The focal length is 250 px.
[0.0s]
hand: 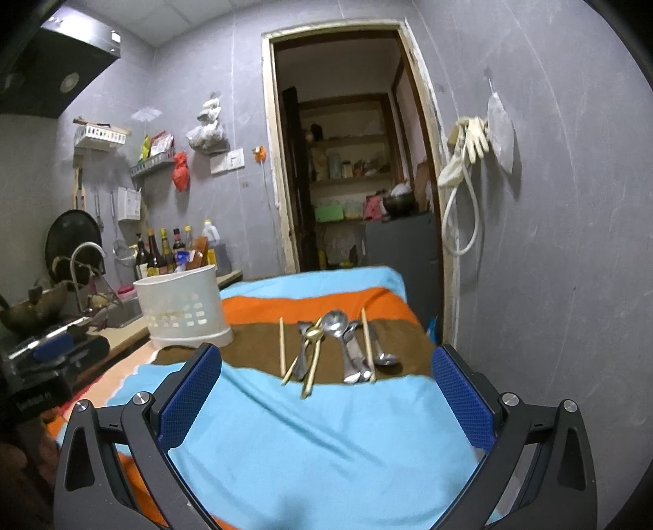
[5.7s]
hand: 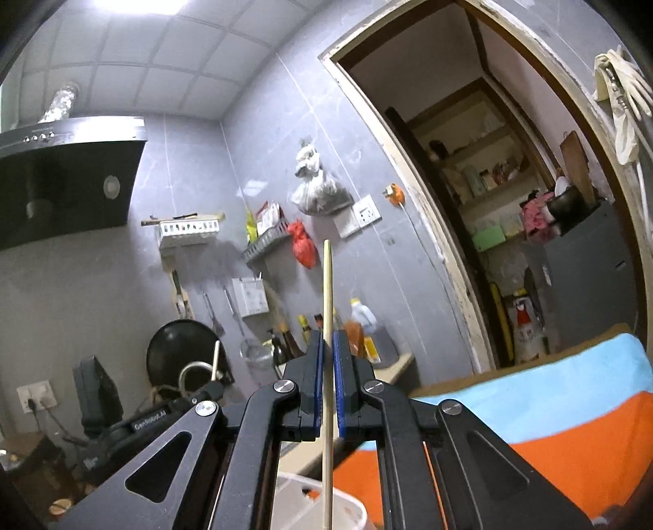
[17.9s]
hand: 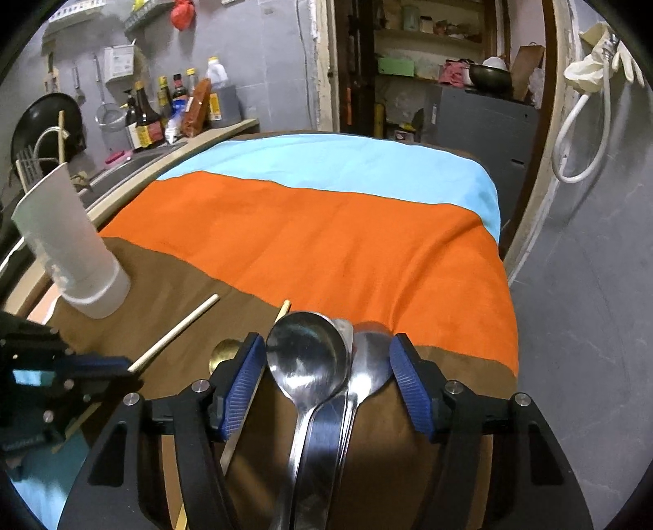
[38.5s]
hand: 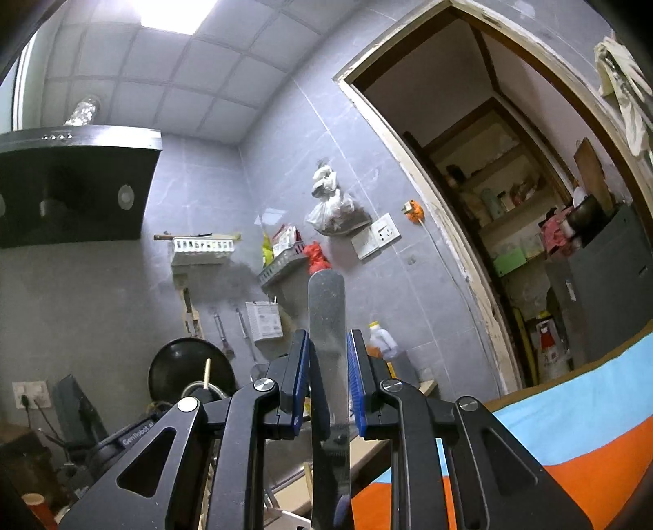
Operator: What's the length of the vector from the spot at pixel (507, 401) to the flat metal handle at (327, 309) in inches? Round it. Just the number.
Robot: 16
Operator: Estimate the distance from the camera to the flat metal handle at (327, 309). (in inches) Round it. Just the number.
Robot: 5
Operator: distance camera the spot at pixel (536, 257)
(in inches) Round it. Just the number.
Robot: 51
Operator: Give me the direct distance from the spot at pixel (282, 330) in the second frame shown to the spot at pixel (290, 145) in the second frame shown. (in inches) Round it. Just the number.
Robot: 30
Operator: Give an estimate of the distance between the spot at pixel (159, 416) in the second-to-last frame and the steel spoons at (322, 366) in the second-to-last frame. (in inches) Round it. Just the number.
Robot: 3
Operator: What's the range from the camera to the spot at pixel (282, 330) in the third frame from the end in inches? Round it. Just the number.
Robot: 34
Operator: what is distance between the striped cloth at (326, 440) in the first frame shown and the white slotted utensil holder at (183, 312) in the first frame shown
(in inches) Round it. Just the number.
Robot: 12
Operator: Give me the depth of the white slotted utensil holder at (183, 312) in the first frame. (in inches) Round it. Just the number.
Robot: 14
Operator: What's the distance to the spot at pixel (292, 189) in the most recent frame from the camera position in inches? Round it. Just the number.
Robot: 43
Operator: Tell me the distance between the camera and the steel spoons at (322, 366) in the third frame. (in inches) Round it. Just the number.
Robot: 4
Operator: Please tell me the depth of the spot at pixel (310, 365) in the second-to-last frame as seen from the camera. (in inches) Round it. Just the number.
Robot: 4
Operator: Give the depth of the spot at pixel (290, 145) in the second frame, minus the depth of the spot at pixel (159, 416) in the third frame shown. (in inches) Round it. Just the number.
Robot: 36
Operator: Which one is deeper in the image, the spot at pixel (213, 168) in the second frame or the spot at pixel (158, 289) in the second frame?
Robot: spot at pixel (213, 168) in the second frame
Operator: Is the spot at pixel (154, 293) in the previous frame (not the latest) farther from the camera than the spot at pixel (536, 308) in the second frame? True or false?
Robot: false
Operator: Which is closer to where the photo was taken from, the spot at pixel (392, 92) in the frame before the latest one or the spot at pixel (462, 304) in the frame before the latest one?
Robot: spot at pixel (462, 304) in the frame before the latest one
